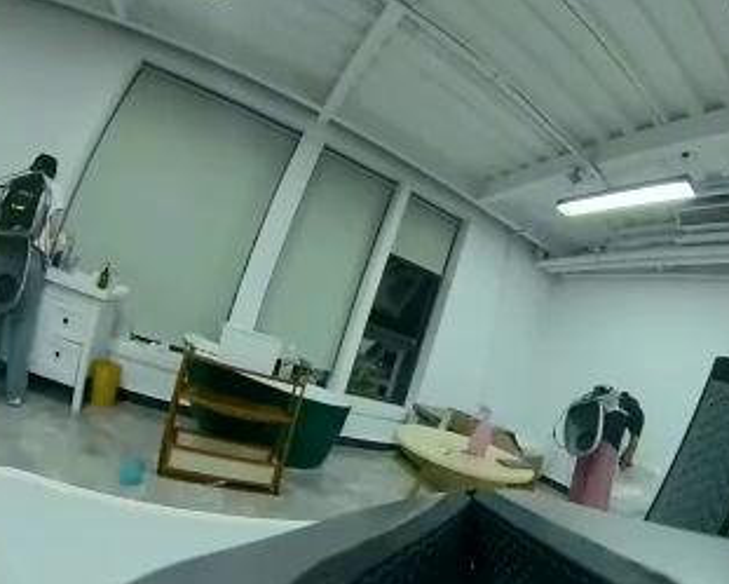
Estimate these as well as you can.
**Estimate the true distance between the spot at [453, 76] and the round desk at [462, 465].**
2.31 meters

**Looking at this photo, would you say the spot at [462, 52] is nearer to the camera than the round desk at [462, 465]? Answer yes or no.**
no

**What distance is the spot at [331, 397] from the camera at?**
2.66 meters

**how far away is the spot at [390, 320] from the camera in this shot**
3.35 meters

**Let me know the depth of the spot at [453, 76].**
2.14 meters

